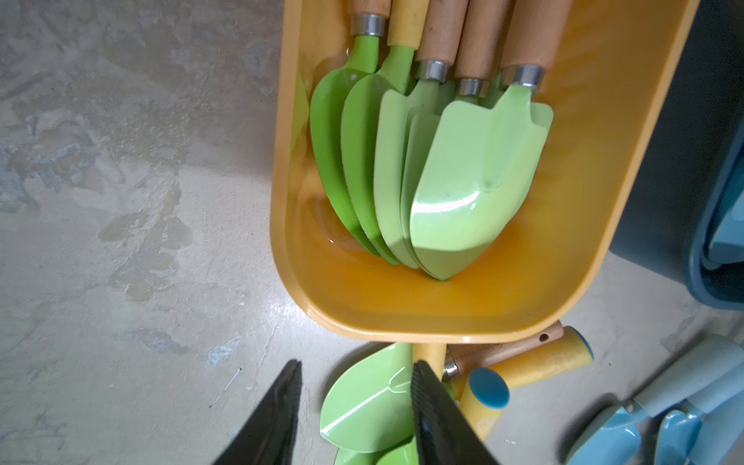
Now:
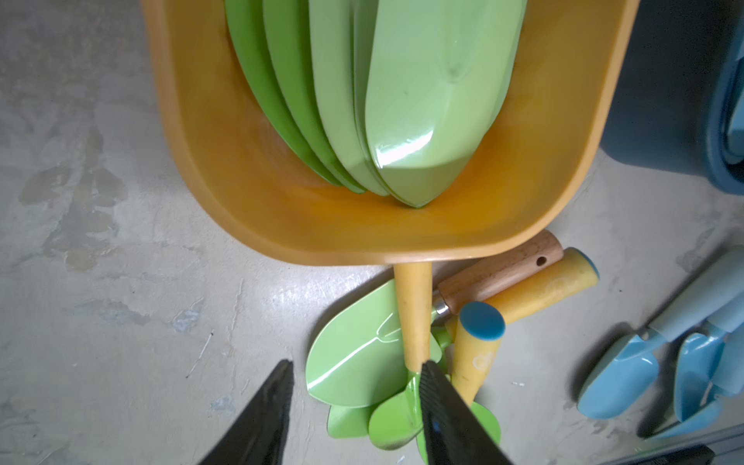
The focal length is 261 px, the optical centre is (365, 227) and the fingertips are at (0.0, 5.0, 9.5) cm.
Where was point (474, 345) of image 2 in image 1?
[480, 410]
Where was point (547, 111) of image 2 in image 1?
[560, 222]
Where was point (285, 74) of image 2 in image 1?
[348, 162]
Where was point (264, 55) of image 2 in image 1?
[333, 147]
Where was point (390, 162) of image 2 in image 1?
[424, 244]
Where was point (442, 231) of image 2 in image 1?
[465, 311]
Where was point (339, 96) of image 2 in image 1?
[390, 187]
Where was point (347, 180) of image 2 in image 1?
[386, 253]
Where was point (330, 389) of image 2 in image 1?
[341, 433]
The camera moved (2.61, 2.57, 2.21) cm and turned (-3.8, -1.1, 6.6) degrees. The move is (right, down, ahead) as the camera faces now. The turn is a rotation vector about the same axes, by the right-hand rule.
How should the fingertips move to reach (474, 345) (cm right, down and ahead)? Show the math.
In image 1: (480, 410)
Lens distortion: small, but non-square pixels can throw off triangulation
Depth ≈ 15.2 cm
Right of the camera ≈ 6.4 cm
Down from the camera ≈ 6.5 cm
Offset = (right, down, depth) − fingertips = (6.4, 6.5, 15.2) − (0.0, 5.0, 9.5) = (6.4, 1.5, 5.7) cm
Is that point where the fingertips would close? no
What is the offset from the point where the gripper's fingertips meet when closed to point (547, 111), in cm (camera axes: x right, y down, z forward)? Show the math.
In image 1: (560, 222)
Lens distortion: small, but non-square pixels can throw off triangulation
Depth ≈ 12.1 cm
Right of the camera ≈ 8.5 cm
Down from the camera ≈ -5.1 cm
Offset = (right, down, depth) − fingertips = (8.5, -5.1, 12.1) − (0.0, 5.0, 9.5) = (8.5, -10.1, 2.6) cm
Is that point where the fingertips would close? no
